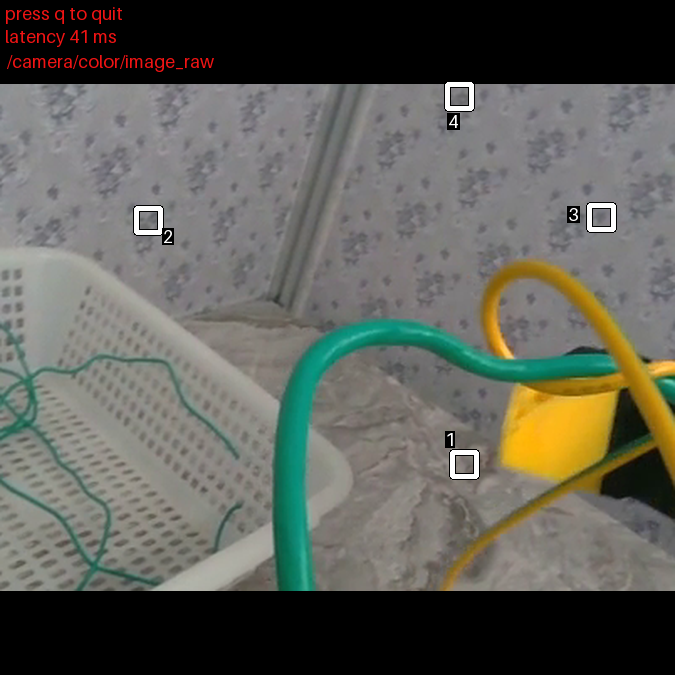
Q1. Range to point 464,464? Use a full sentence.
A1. Seen from the camera, point 464,464 lies at a depth of 669 millimeters.

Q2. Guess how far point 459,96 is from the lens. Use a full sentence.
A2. In camera coordinates, point 459,96 has a depth of 755 millimeters.

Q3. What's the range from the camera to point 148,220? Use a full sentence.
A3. In this image, the depth of point 148,220 is roughly 669 millimeters.

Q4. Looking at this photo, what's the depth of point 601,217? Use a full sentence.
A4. The z-distance from the camera to point 601,217 is 696 millimeters.

